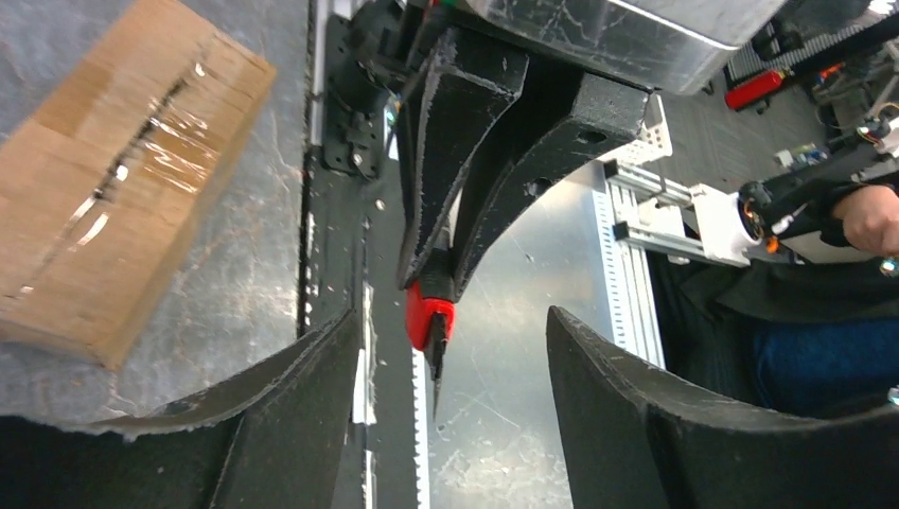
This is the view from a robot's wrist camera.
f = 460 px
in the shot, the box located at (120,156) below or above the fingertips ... Above
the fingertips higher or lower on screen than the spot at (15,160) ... Lower
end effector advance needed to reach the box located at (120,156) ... 0.104 m
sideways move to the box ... Left 0.167 m
